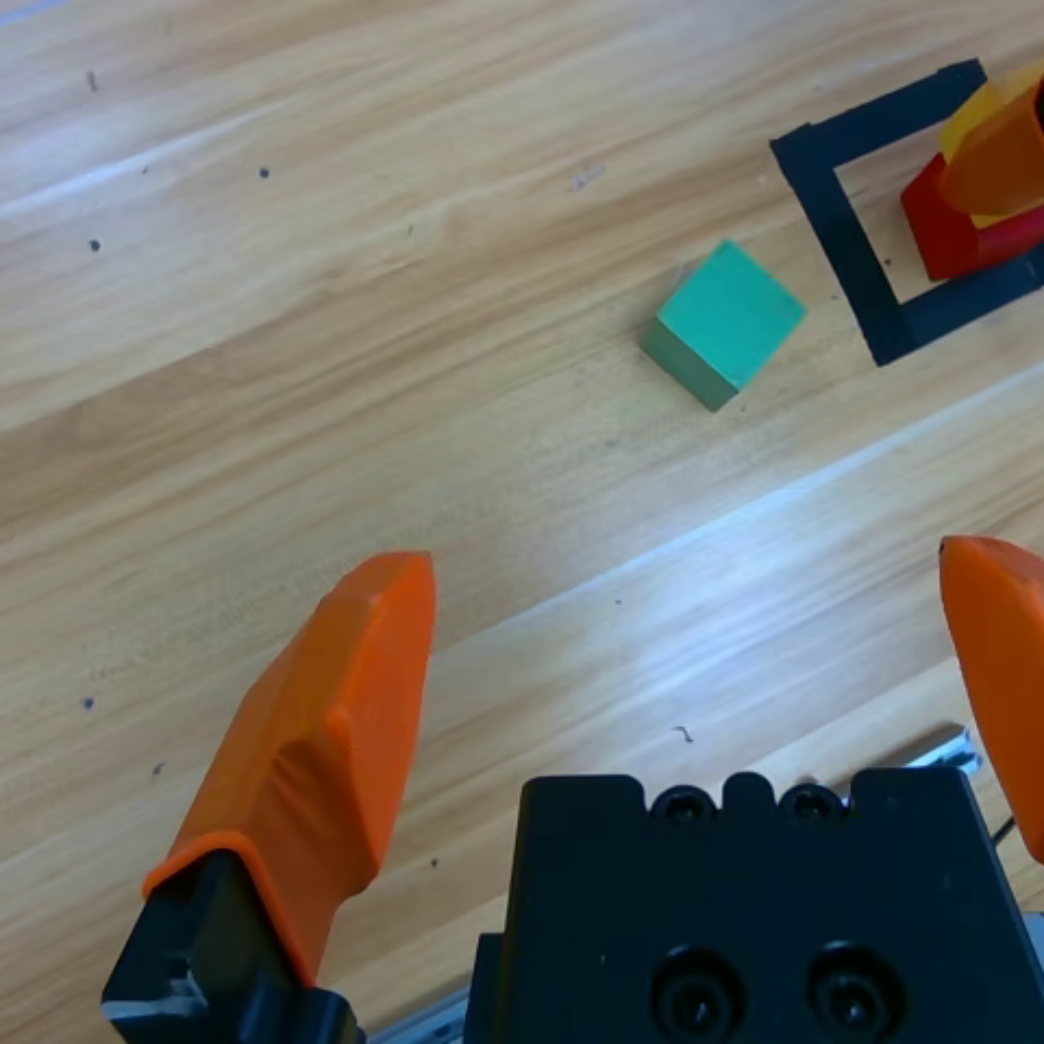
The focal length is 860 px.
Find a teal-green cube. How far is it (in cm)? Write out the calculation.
Pixel: (729, 316)
Endpoints: (676, 377), (767, 275)
Size in pixels = √((767 - 676)² + (377 - 275)²) = 137 px
Actual size ≈ 5.0 cm
Distance from the camera = focal length · actual size / size in pixels = 860 · 5.0 / 137 = 31.4 cm
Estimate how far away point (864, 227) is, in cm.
35.1
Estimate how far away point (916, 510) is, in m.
0.346
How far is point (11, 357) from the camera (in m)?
0.307
